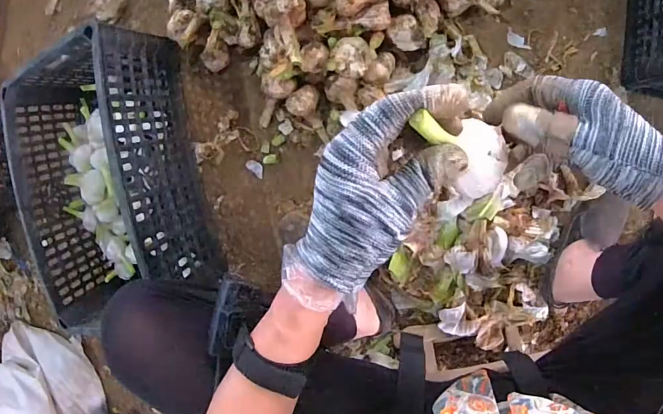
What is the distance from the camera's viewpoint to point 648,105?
0.519 meters

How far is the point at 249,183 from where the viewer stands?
0.708 m

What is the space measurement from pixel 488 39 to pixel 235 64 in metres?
0.432

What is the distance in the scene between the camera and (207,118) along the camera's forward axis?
2.315 feet

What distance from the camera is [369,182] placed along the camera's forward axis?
235mm

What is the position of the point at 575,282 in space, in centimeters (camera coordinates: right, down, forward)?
(35.7, 12.3, 52.4)

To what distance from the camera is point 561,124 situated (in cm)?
21.3

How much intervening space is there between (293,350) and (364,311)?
0.343 m

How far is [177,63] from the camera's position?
26.39 inches

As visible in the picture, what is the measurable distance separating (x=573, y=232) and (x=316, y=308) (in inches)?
19.47

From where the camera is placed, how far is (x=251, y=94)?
0.674m

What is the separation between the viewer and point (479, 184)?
9.89 inches

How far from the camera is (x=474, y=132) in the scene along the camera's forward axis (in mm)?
249

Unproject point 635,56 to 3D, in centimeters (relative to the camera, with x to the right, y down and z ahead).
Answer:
(47.1, -23.9, 47.9)

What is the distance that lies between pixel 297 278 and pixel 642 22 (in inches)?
25.16

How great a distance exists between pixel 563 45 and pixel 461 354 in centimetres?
56.2

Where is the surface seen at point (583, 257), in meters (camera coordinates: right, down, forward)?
(0.362, 0.084, 0.512)

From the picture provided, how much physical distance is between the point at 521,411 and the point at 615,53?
59.8cm
